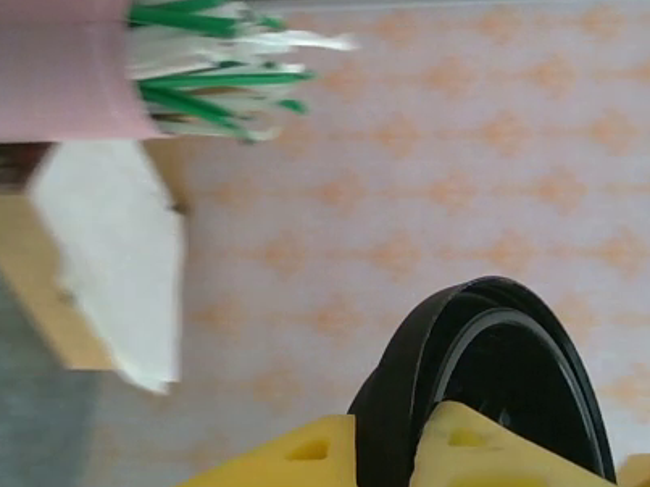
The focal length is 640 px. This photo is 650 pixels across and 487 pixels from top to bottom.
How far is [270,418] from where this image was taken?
674mm

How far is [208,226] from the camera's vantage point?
2.429 ft

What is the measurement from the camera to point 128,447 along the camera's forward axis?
0.69 m

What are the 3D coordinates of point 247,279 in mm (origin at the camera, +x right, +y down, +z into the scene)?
(-84, 39, 716)

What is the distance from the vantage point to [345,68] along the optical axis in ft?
2.49

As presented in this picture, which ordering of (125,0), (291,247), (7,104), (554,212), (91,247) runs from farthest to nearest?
(291,247) → (554,212) → (91,247) → (7,104) → (125,0)

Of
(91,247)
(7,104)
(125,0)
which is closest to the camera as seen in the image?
(125,0)

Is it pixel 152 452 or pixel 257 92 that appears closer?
pixel 257 92

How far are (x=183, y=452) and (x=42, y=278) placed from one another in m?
0.28

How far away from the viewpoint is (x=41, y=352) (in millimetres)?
551

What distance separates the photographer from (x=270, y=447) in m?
0.08

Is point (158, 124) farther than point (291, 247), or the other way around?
point (291, 247)

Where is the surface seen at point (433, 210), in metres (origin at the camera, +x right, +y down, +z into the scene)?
(0.120, -0.037, 0.696)

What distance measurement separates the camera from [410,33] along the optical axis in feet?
2.48

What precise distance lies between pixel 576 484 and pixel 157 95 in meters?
0.38

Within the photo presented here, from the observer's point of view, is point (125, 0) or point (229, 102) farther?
point (229, 102)

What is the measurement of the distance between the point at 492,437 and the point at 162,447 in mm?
663

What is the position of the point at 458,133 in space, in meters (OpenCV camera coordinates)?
(0.154, -0.127, 0.713)

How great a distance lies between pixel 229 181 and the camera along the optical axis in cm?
75.0

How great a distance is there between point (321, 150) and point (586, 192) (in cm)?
30.2

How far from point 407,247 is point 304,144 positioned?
0.17 m

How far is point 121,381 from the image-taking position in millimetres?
711

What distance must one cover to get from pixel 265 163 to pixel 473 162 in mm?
241
